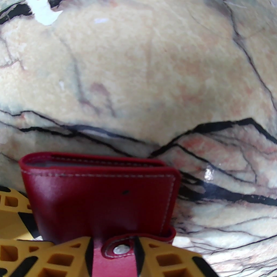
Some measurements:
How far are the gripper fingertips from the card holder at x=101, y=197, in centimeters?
2.8 cm
